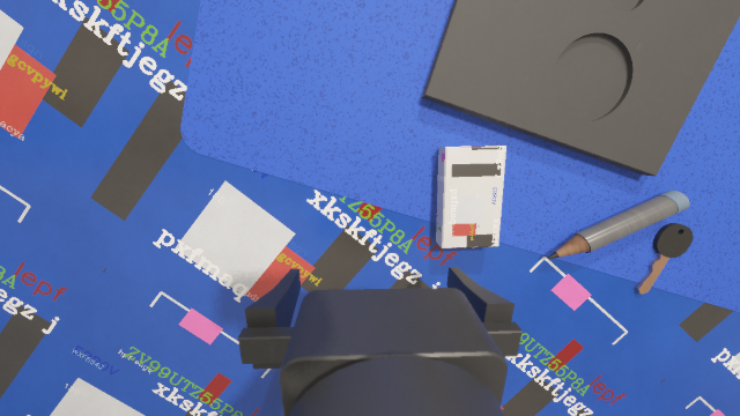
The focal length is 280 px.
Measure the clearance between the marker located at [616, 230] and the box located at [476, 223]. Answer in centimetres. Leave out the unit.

4.0

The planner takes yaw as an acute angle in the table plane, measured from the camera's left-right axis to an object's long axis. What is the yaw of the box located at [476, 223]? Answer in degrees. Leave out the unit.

89

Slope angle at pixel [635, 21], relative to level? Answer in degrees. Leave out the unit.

0

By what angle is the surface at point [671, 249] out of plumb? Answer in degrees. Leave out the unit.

90

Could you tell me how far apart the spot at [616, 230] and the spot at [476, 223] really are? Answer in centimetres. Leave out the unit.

9.3

